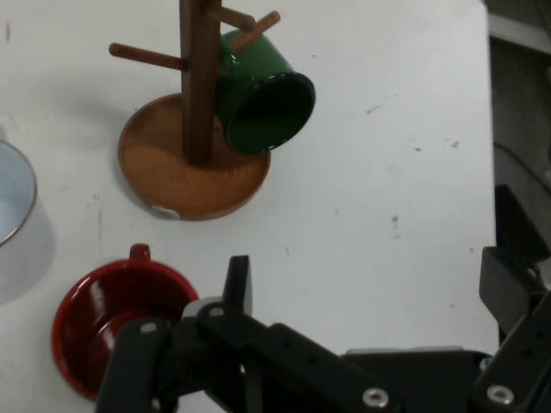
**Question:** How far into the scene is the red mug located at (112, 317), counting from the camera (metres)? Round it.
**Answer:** ~0.42 m

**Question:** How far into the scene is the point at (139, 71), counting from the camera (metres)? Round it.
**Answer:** ~0.57 m

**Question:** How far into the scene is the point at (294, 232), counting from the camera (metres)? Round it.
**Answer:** ~0.50 m

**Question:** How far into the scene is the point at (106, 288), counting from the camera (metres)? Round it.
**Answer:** ~0.38 m

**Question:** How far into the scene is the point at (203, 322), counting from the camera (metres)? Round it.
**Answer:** ~0.13 m

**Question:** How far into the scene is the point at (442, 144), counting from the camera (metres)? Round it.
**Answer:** ~0.59 m

